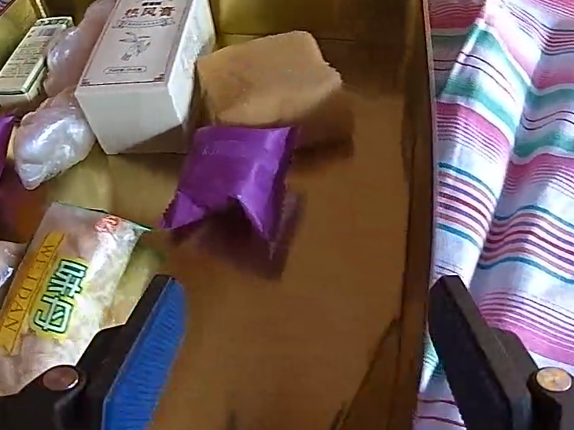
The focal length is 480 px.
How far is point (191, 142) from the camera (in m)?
0.223
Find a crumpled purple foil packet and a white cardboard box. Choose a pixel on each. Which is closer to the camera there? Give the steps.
Crumpled purple foil packet: pixel (238, 187), depth ≈ 19.9 cm
White cardboard box: pixel (152, 68), depth ≈ 22.2 cm
Depths: 19.9 < 22.2
Answer: crumpled purple foil packet
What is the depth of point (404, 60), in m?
0.289
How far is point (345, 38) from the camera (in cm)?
29.7
